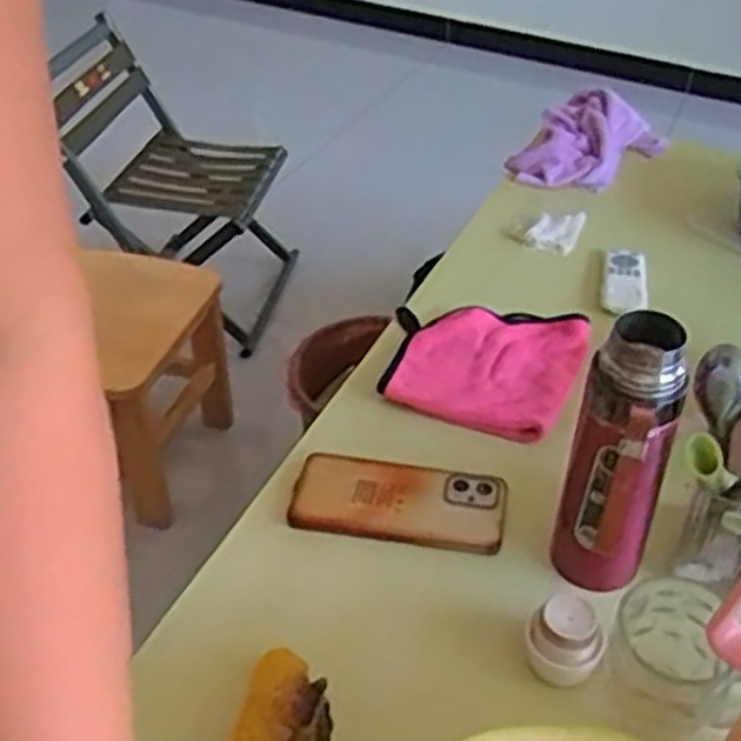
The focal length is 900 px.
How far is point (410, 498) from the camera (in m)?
0.698
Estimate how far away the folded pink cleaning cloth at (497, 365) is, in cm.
85.1
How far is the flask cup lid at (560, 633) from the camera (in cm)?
59.8
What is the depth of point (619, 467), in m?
0.584
